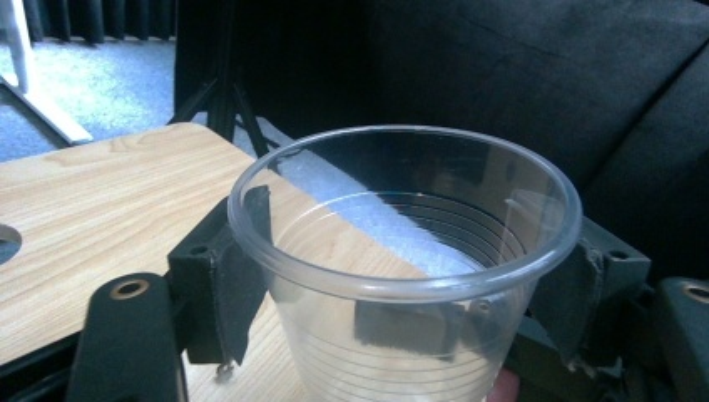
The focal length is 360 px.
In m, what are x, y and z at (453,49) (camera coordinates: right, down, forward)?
(0.272, -0.416, 0.989)

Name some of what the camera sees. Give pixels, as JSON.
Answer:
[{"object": "clear plastic cup", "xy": [402, 252]}]

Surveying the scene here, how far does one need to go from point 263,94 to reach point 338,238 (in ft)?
4.578

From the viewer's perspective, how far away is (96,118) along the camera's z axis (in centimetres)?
137.7

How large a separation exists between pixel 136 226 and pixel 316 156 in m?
0.251

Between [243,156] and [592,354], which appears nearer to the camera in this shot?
[592,354]

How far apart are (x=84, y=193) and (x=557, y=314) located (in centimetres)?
36.2

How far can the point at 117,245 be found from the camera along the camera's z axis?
11.07 inches

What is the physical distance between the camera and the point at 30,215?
278 mm

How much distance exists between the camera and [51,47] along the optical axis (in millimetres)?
1675

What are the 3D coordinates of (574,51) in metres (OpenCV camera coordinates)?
(0.514, -0.352, 0.842)

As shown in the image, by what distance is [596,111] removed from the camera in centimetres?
85.5

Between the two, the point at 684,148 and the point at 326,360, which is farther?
the point at 684,148

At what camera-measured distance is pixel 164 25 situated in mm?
2116

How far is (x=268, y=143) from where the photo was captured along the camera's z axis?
1489 mm

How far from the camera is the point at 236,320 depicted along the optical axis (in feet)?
0.256

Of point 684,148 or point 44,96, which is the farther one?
point 44,96

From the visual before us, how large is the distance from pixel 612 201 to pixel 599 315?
1.008 meters
